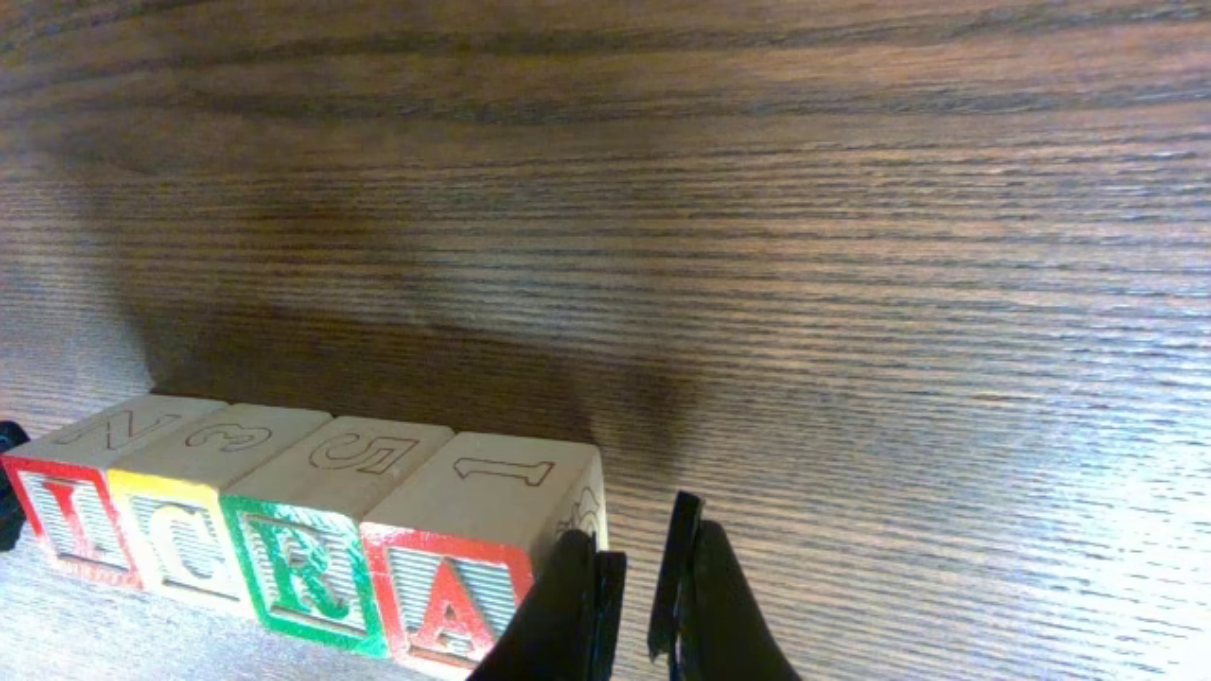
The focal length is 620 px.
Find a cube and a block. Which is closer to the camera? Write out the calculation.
Cube: at (57, 466), depth ≈ 12.0 cm
Block: at (296, 507), depth ≈ 10.0 cm
Depths: 10.0 < 12.0
Closer: block
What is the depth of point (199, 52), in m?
0.113
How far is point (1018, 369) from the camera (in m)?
0.085
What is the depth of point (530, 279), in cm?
10.6
